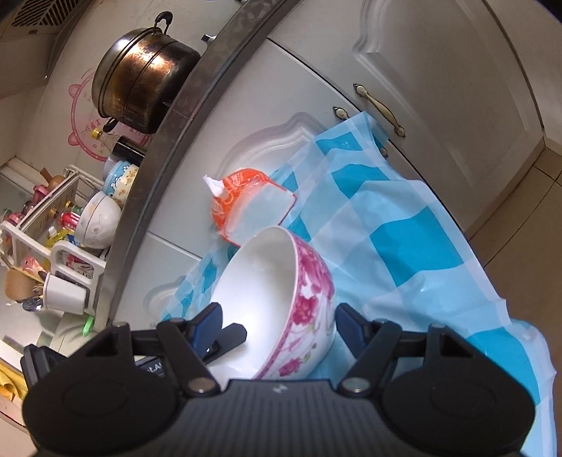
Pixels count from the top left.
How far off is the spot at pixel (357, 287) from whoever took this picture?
About 0.17 metres.
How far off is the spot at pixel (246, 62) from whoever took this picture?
About 0.30 metres.
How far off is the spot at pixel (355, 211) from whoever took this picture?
About 0.21 metres.
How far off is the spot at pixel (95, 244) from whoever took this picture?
About 0.45 metres.
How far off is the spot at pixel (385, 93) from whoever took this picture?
About 0.34 metres.
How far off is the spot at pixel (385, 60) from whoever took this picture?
About 0.30 metres.
